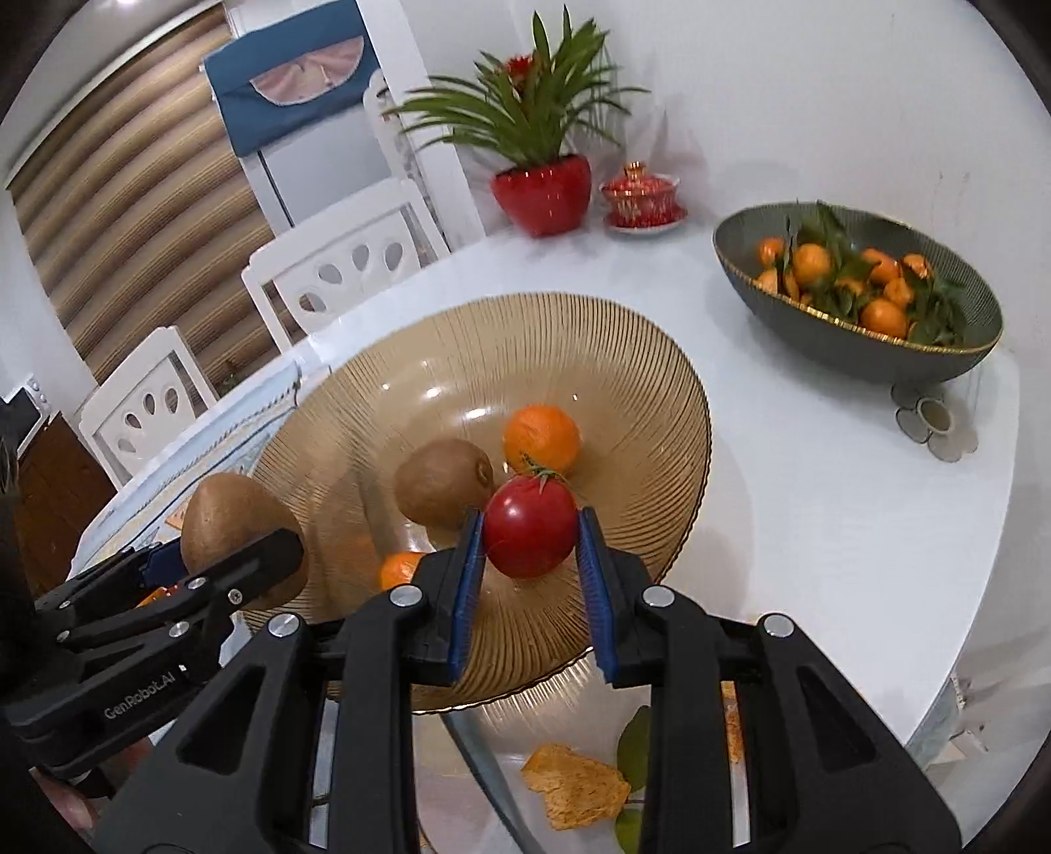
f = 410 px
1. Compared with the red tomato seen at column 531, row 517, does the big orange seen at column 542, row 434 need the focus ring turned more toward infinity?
Yes
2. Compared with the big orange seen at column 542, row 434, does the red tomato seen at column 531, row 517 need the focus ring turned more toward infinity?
No
